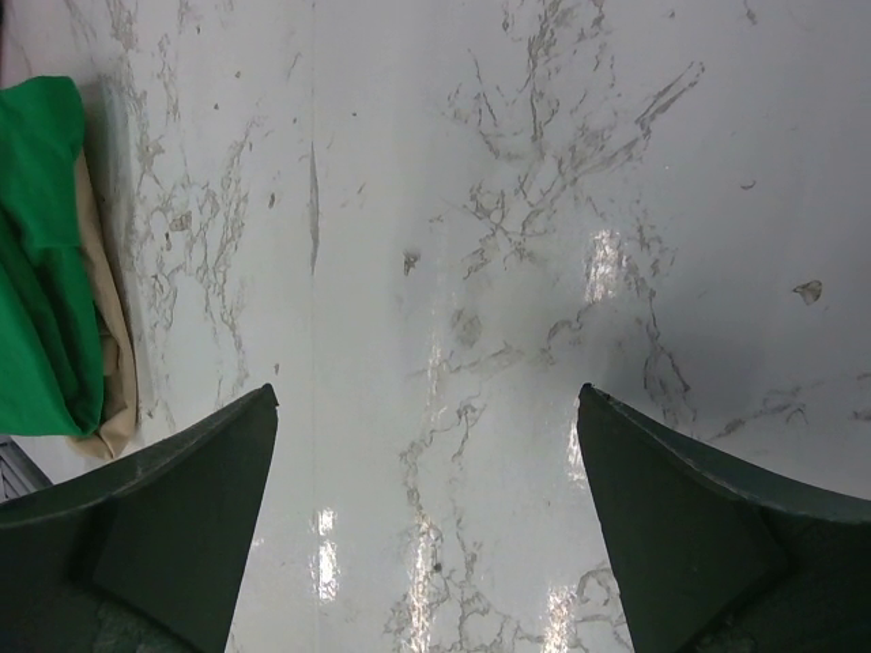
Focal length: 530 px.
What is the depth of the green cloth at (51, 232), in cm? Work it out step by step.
Real span ~ 21.8 cm
Endpoints: (51, 78), (51, 433)
Span in the image = 433 - 78 = 355 px
Distance from the camera = focal length * real span / span in the image = 530 * 21.8 / 355 = 32.5 cm
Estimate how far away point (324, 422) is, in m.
0.24
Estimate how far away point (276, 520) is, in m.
0.28
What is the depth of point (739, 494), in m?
0.08
